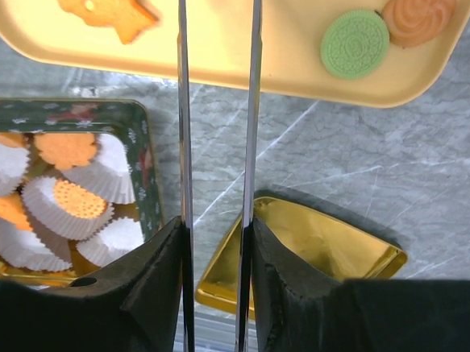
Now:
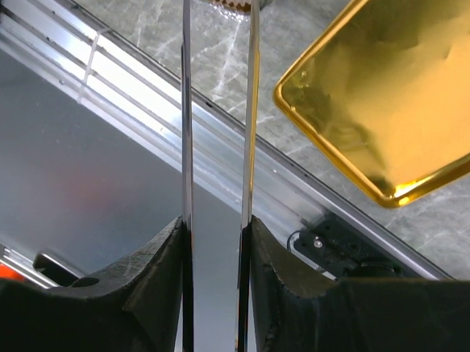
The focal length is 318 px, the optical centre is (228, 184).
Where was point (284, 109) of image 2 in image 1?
[208, 300]
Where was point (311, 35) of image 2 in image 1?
[204, 256]
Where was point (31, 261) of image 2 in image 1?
out of view
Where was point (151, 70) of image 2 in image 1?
hidden
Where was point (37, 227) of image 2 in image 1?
out of view
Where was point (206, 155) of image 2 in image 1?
hidden
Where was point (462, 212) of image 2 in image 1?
hidden
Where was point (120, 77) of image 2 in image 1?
hidden
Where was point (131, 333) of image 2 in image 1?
on the gripper
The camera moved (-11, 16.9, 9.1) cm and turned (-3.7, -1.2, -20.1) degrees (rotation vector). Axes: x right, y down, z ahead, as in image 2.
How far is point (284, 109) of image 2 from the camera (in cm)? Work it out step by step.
Match in image 1: (208, 300)
Lens distortion: small
Without the rotation = (208, 300) rotated by (3.7, 1.2, 20.1) degrees = (181, 265)
Parallax in y = 265 - 109 = 156 px
Pixels from centre = 265 - 184 = 81 px
Depth = (focal length * move down - pixels from centre * move ahead) / parallax = (318 * 16.9 - 81 * 9.1) / 156 = (5374.2 - 737.1) / 156 = 4637.1 / 156 = 29.7 cm
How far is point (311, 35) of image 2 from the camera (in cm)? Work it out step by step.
Match in image 1: (204, 256)
Lens distortion: small
Without the rotation = (204, 256) rotated by (3.7, 1.2, 20.1) degrees = (191, 224)
Parallax in y = 224 - 35 = 189 px
Pixels from centre = 224 - 184 = 40 px
Depth = (focal length * move down - pixels from centre * move ahead) / parallax = (318 * 16.9 - 40 * 9.1) / 189 = (5374.2 - 364) / 189 = 5010.2 / 189 = 26.5 cm
